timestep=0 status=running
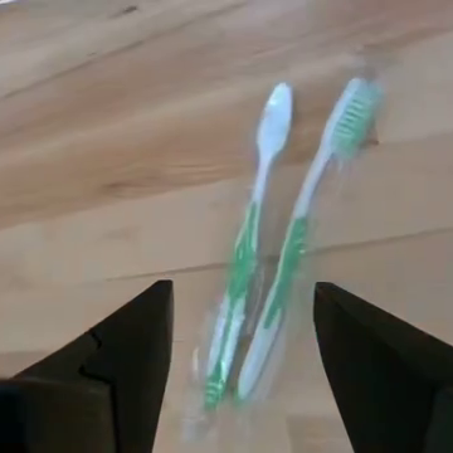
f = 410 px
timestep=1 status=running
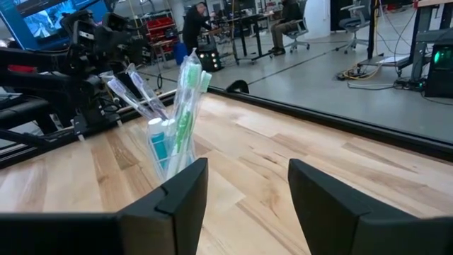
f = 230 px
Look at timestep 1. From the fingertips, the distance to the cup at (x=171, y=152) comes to 252 millimeters.
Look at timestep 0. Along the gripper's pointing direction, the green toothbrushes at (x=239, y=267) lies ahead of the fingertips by 103 millimeters.
